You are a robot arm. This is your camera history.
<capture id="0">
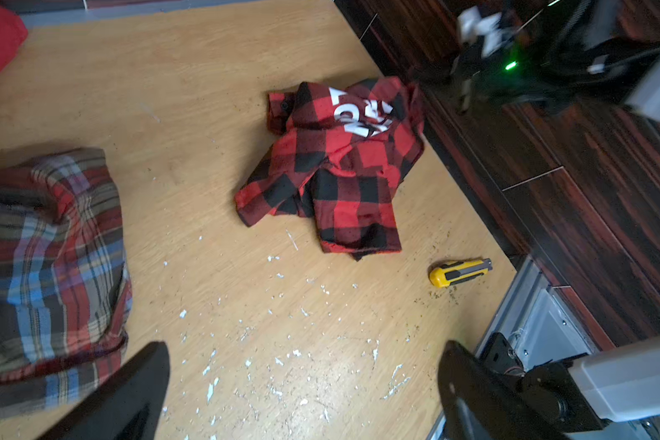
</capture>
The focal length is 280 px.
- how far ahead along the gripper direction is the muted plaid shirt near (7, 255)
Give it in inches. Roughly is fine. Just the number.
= 4
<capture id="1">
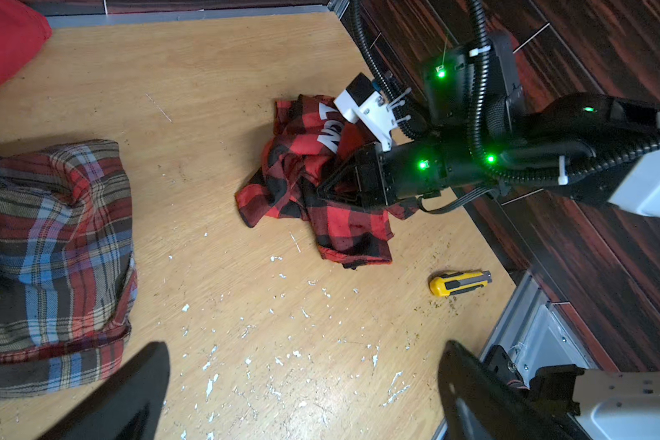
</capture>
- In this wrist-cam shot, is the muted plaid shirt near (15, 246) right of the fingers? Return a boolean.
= false
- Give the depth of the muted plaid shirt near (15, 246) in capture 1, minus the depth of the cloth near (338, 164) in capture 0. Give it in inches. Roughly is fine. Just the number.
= -7
